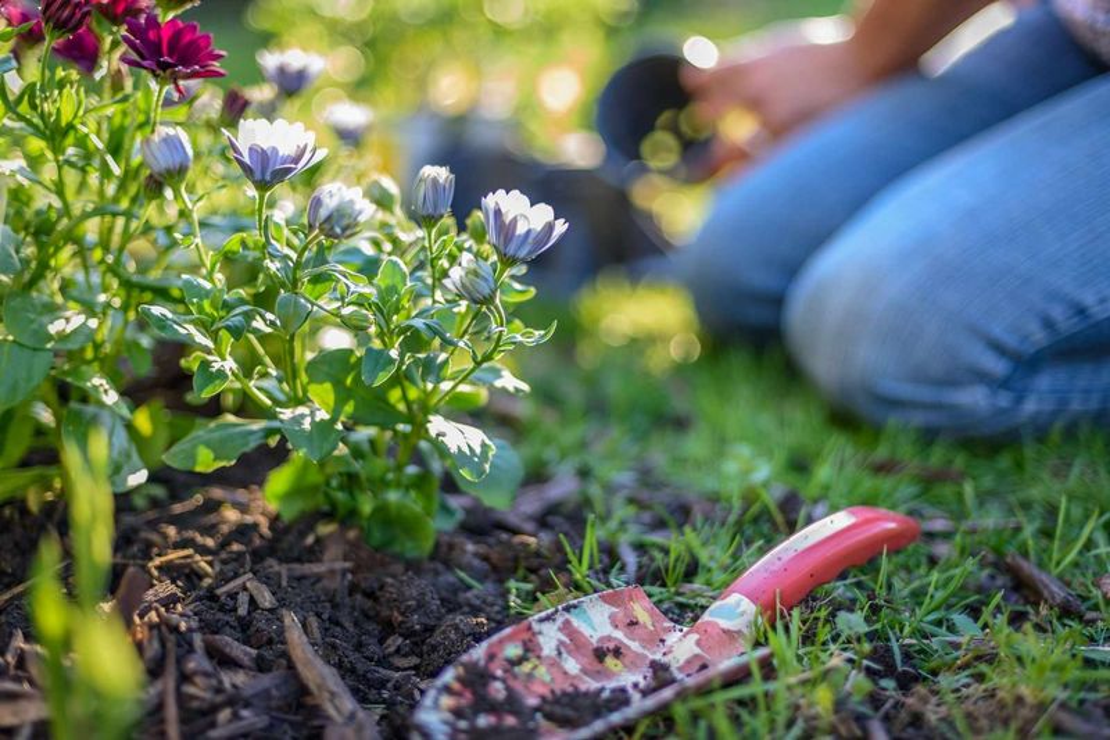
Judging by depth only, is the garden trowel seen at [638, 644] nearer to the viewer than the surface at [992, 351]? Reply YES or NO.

YES

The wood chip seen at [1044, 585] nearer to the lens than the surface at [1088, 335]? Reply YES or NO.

YES

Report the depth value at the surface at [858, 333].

around 107.0 centimetres

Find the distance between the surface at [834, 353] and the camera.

around 109.5 centimetres

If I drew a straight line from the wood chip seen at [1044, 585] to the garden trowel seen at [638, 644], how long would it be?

around 22.4 centimetres

